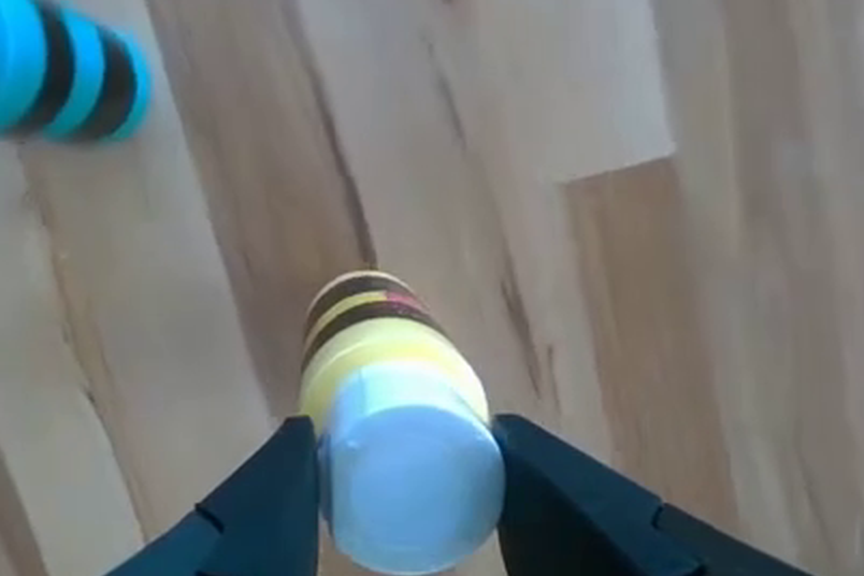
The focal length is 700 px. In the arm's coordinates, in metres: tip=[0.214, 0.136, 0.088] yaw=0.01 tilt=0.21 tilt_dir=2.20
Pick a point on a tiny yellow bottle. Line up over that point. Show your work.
Tiny yellow bottle: pixel (387, 420)
Spot straight below the gripper: (416, 439)
Offset right in the image ≈ -0.004 m
Offset up in the image ≈ 0.008 m
Image right, in the arm's axes = (cos(yaw), sin(yaw)) = (cos(0.01), sin(0.01)) = (1.000, 0.010)
Image up, in the arm's axes = (-sin(yaw), cos(yaw)) = (-0.010, 1.000)
Move = offset right × image right + offset up × image up = -0.004 × (1.000, 0.010) + 0.008 × (-0.010, 1.000) = (-0.004, 0.008) m
Goal = tip + move = (0.214, 0.136) + (-0.004, 0.008) = (0.210, 0.144) m
Distance to move = √((-0.004)² + 0.008²) = 0.009 m
Already lined up (within 0.02 m)? 0.009 < 0.02, so yes
